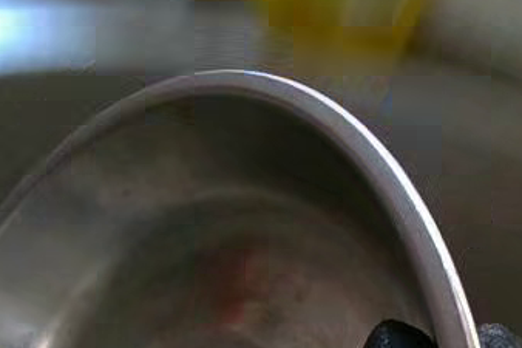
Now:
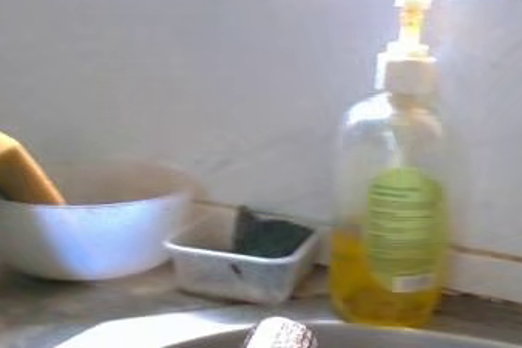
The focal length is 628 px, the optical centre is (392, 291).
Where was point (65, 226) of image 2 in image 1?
out of view
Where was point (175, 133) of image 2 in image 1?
out of view
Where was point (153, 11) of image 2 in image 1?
out of view
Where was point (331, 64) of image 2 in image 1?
out of view
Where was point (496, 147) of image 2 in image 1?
out of view
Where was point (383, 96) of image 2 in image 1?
out of view
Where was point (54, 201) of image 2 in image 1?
out of view
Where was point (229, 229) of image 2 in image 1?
out of view
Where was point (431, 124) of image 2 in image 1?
out of view
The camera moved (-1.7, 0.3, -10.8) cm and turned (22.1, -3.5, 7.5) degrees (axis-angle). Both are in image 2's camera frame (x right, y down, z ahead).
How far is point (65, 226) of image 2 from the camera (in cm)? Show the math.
Same point in image 1: out of view, so can't triangulate
Depth by eye ≈ 36.3 cm
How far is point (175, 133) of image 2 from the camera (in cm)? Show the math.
Same point in image 1: out of view, so can't triangulate
Depth by eye ≈ 45.6 cm
